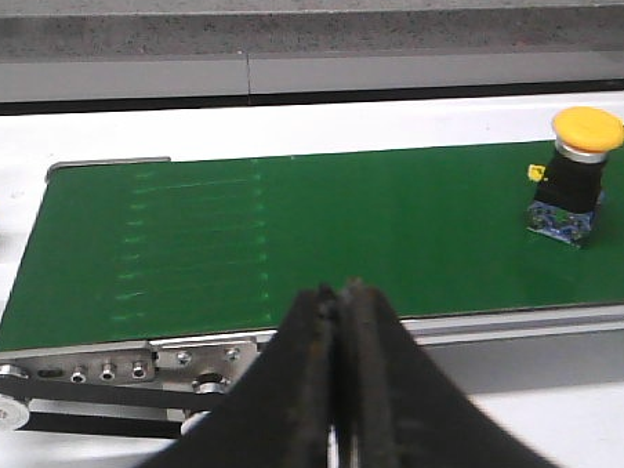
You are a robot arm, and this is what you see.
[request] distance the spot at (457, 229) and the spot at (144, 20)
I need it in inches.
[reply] 12.8
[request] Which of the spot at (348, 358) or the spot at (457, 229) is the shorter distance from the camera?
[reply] spot at (348, 358)
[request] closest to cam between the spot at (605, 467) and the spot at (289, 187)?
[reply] spot at (605, 467)
